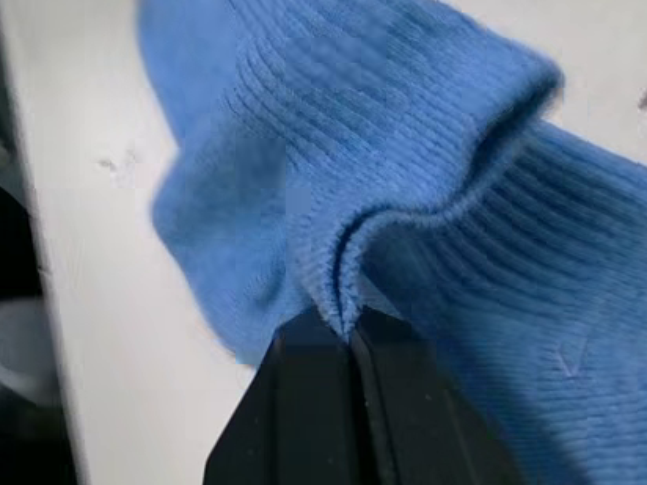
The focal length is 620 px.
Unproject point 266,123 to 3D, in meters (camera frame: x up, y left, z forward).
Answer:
(0.024, 0.012, 0.126)

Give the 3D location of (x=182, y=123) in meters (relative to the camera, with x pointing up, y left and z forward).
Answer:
(0.035, 0.041, 0.178)

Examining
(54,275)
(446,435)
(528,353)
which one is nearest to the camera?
(446,435)

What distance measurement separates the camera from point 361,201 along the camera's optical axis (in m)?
0.104

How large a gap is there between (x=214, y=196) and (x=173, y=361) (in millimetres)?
47

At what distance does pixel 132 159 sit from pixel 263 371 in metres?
0.147

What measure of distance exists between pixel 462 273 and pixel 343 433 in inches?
2.43

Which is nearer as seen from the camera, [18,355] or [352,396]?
[352,396]

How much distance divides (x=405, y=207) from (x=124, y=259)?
0.111m

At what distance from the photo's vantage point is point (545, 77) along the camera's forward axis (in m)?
0.106

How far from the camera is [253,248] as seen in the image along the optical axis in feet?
0.451

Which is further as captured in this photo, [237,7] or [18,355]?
[18,355]

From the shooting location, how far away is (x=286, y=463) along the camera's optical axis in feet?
0.202

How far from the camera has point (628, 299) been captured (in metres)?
0.114

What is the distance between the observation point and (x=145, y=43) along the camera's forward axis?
0.641 ft

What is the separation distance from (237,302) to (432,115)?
59 millimetres

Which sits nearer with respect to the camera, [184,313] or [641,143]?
[641,143]

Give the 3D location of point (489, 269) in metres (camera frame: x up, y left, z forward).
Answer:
(-0.005, -0.032, 0.120)

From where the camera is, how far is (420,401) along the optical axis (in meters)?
0.069

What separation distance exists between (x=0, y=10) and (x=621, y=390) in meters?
0.325

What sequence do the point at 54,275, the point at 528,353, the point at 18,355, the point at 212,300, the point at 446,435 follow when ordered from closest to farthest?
the point at 446,435
the point at 528,353
the point at 212,300
the point at 54,275
the point at 18,355

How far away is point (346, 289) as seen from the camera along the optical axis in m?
0.092

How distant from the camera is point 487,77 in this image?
0.107 metres
